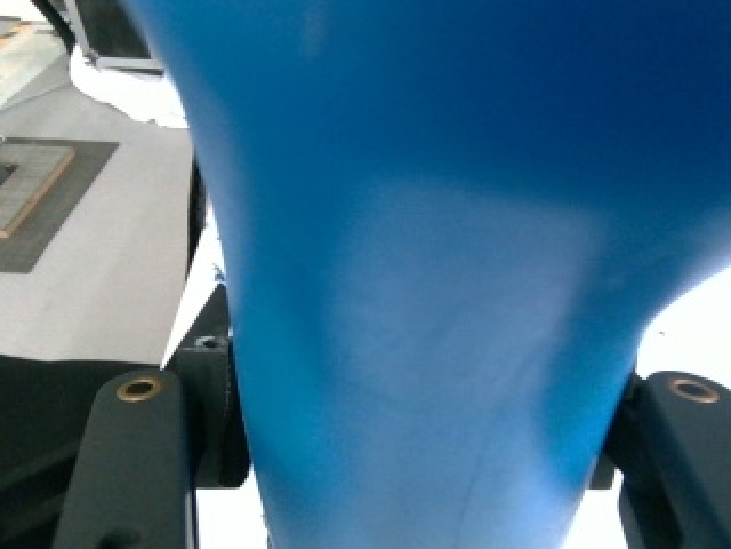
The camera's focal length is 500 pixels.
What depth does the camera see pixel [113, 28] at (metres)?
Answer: 1.768 m
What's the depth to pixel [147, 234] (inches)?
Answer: 50.9 in
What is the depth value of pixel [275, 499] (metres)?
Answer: 0.081 m
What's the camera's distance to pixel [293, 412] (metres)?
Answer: 0.067 m
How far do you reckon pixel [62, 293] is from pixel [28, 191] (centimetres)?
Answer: 44.6 cm
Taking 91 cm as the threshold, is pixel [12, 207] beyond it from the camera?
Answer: Yes
